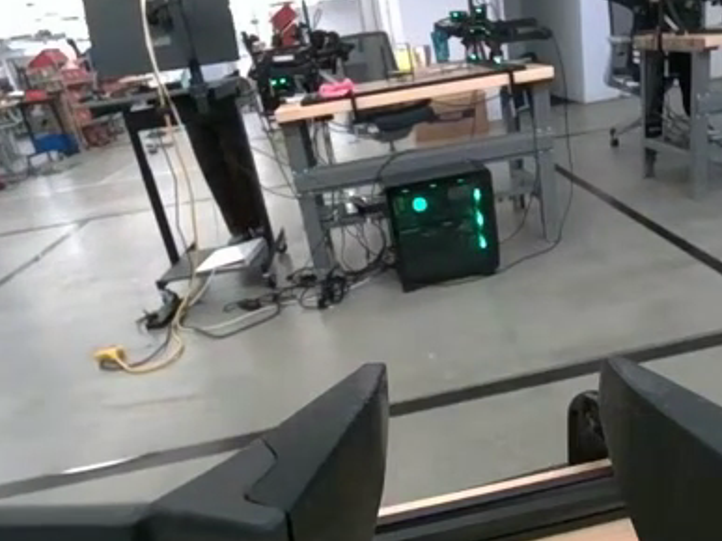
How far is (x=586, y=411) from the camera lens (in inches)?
13.20

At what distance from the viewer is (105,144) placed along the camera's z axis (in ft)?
20.987

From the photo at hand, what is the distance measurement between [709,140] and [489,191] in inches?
59.06

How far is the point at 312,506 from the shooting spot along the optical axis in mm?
65

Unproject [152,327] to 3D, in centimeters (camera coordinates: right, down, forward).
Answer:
(-92.8, 25.8, 285.0)

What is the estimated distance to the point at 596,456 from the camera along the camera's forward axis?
1.084 feet

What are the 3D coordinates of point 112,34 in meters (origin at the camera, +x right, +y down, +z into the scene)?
(-1.075, -1.035, 2.810)

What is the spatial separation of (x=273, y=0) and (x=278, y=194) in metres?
1.652

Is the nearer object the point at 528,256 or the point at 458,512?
the point at 458,512

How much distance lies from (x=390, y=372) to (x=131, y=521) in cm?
209.3

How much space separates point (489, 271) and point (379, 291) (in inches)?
19.96

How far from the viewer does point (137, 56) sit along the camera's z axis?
2727mm

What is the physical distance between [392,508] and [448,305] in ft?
7.224

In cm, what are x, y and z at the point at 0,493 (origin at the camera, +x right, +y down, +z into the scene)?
(-105.3, 66.0, 190.0)

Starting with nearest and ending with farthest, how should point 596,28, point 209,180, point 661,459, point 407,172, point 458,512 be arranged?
1. point 661,459
2. point 458,512
3. point 407,172
4. point 209,180
5. point 596,28

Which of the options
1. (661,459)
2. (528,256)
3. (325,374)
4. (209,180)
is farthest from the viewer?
(209,180)

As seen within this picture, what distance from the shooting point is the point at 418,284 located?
8.850 ft

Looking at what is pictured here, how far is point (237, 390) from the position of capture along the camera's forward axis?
218.9cm

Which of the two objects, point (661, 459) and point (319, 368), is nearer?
point (661, 459)

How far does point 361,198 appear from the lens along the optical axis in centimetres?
287.0

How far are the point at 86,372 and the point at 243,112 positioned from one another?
1.458 m

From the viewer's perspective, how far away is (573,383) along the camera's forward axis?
1808 mm

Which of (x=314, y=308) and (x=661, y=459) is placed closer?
(x=661, y=459)
